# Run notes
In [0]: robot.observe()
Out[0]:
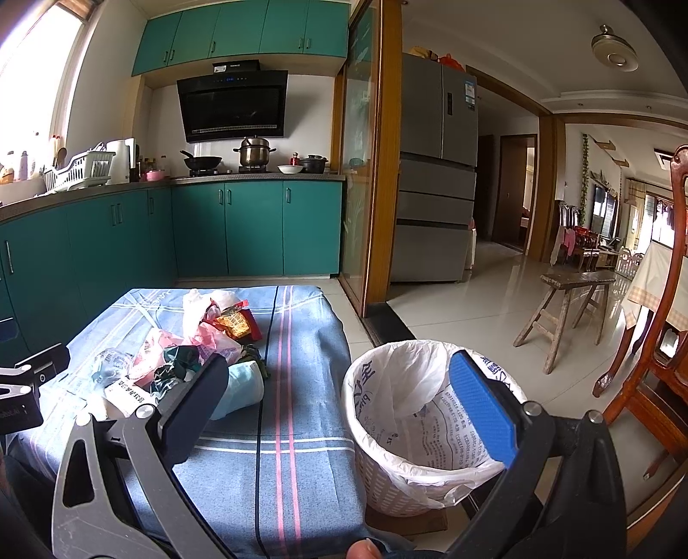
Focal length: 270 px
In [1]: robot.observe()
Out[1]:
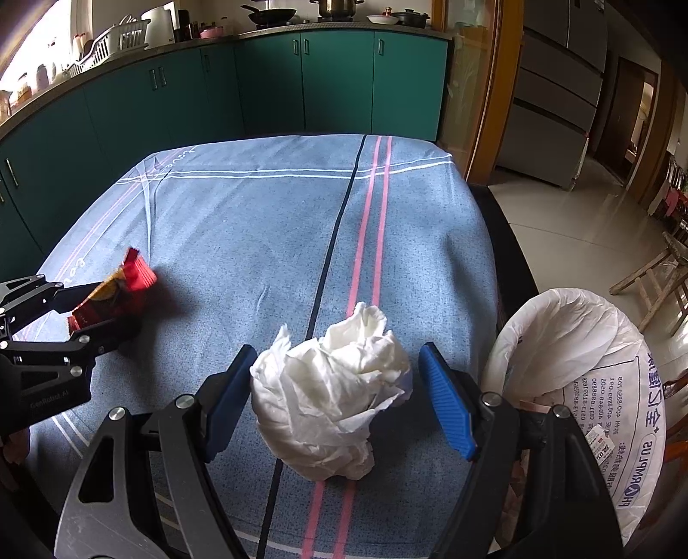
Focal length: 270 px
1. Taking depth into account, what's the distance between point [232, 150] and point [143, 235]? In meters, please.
Roughly 0.2 m in a straight line.
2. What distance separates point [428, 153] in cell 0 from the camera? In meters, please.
Somewhere near 1.7 m.
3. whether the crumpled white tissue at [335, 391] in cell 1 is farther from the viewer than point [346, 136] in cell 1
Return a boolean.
False
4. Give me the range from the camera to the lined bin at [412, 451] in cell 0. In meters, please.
Maybe 0.4 m.
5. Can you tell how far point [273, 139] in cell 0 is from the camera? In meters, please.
Looks like 2.0 m.
